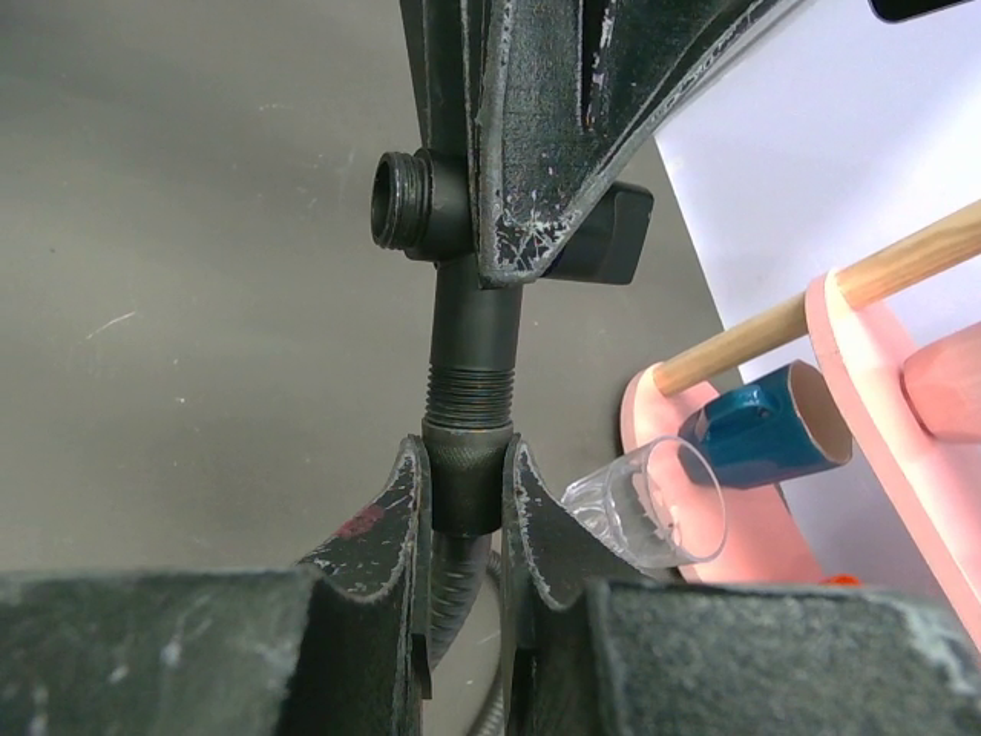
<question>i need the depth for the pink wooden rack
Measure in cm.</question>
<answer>39.2</answer>
